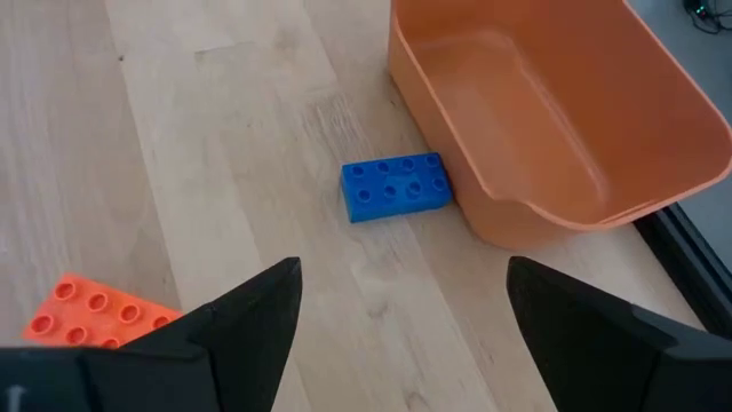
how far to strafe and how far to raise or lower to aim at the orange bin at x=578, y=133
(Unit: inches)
5.8 in right; 0.4 in up
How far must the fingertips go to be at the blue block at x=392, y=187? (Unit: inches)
4.6 in
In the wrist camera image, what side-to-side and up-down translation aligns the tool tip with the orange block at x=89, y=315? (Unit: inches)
5.5 in left; 2.0 in down
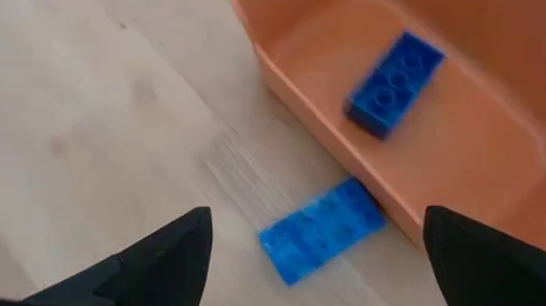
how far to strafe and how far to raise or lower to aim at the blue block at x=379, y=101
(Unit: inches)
1.9 in right; 0.3 in up
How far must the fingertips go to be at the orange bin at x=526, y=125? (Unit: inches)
7.8 in
